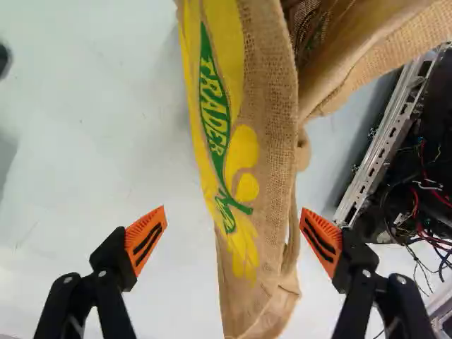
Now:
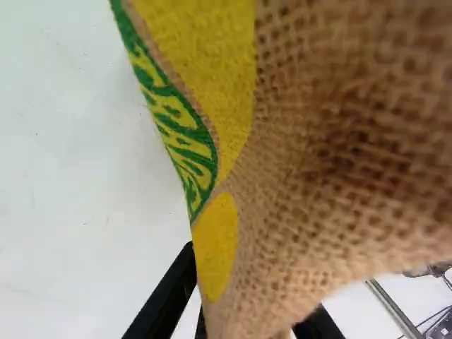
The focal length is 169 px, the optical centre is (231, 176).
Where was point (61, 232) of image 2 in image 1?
[91, 202]
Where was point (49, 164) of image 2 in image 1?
[87, 145]
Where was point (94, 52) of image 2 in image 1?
[127, 62]
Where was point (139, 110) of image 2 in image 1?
[157, 105]
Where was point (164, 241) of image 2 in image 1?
[172, 214]
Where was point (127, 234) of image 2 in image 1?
[143, 206]
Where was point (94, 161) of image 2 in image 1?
[121, 144]
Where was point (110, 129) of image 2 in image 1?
[135, 119]
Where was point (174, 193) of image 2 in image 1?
[182, 171]
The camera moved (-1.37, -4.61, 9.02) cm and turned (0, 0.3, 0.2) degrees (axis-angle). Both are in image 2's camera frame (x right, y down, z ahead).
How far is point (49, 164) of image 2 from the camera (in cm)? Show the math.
Same point in image 1: (87, 145)
Lens distortion: too large to triangulate
Depth by eye ≈ 28.3 cm
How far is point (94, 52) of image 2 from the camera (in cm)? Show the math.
Same point in image 1: (127, 62)
Lens distortion: small
With the camera's turn undone = (127, 62) rotated by (0, -0.3, -0.2) degrees = (125, 62)
Parallax in x = 125 − 94 = 31 px
Pixels from centre = 125 − 231 = -106 px
Depth = (focal length × move right − pixels from centre × move ahead) / parallax = (169 × (-1.37) − (-106) × 9.02) / 31 = (-231.53 − (-956.12)) / 31 = 724.59 / 31 = 23.4 cm
